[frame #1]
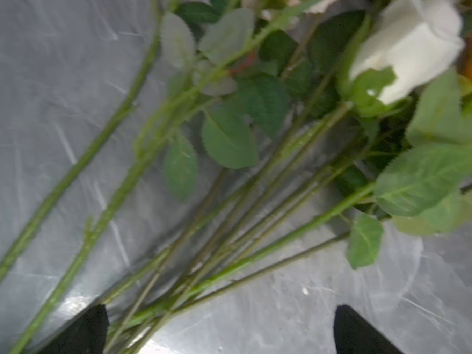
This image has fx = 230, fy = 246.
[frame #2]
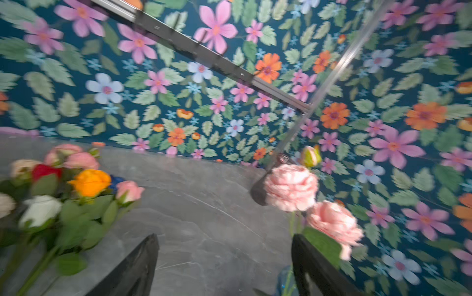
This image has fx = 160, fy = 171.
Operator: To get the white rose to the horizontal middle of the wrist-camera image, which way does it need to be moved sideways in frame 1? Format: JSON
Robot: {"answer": "left"}
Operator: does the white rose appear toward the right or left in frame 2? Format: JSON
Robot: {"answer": "left"}
